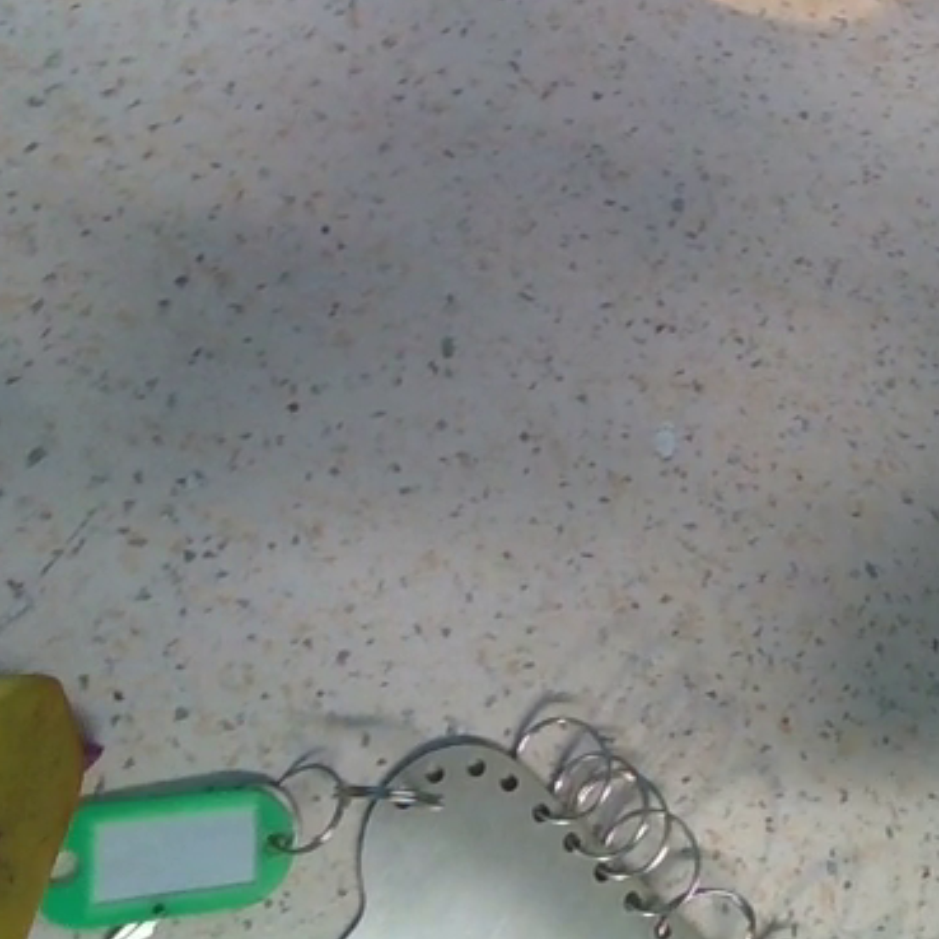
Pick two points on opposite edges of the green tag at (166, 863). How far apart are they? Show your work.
Actual span ≈ 2.3 cm
Edge pixels: (163, 795), (169, 917)
Span in the image = sqrt((169 - 163)^2 + (917 - 795)^2) = 122 px
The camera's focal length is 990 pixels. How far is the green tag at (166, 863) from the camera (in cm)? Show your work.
Depth = focal length * actual span / span in the image = 990 * 2.3 / 122 = 18.7 cm
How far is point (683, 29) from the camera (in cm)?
30.7
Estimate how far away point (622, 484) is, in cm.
25.8
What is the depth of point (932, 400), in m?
0.31
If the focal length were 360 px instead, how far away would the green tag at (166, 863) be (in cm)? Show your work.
Depth = focal length * actual span / span in the image = 360 * 2.3 / 122 = 6.8 cm
